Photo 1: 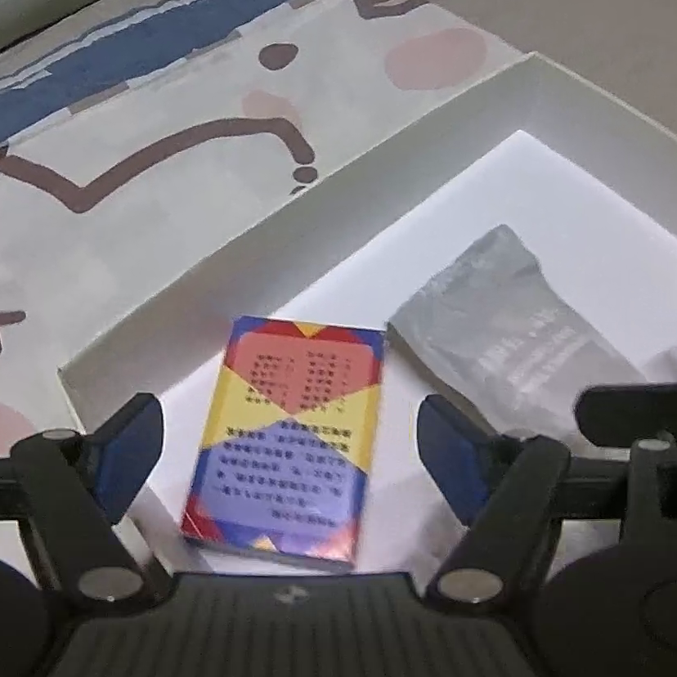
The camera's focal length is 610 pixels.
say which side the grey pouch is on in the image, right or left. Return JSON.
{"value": "right"}
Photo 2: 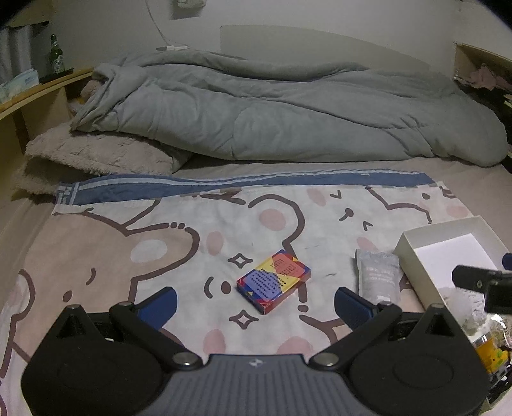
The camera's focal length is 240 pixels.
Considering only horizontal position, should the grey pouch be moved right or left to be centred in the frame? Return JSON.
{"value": "left"}
